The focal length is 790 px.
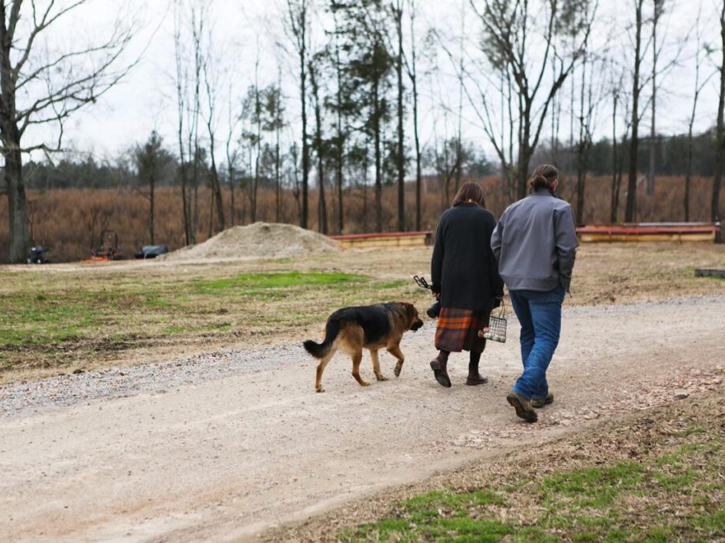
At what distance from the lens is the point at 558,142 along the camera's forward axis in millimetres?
51401

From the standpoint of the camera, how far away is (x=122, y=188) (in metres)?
58.1

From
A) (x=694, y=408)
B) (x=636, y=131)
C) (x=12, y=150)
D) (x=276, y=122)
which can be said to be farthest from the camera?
(x=276, y=122)

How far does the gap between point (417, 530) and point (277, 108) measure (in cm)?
4423

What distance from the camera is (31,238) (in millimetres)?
42576

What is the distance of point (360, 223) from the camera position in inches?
1966

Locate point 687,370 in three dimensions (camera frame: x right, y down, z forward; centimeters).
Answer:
(330, 100, 807)

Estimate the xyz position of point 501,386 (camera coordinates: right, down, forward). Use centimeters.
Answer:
(133, 110, 756)

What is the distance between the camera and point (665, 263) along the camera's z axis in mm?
22884

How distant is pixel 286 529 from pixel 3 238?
137 feet

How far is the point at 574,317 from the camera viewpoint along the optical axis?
40.4 ft

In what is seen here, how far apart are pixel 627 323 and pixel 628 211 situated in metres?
27.3

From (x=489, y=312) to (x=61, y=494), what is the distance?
13.0ft

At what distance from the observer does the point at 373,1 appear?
40040 millimetres

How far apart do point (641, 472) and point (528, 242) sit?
2.10 meters

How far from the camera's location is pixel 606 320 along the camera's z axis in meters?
11.7

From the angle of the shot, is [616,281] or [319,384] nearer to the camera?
[319,384]

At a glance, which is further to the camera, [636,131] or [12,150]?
[636,131]

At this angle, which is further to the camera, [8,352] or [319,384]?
[8,352]

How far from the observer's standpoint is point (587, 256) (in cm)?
2726

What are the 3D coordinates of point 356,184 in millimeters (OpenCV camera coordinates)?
(-363, -5617, 51187)

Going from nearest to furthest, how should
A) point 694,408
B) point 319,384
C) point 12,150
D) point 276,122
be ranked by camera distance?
1. point 694,408
2. point 319,384
3. point 12,150
4. point 276,122

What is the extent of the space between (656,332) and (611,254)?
1818 cm
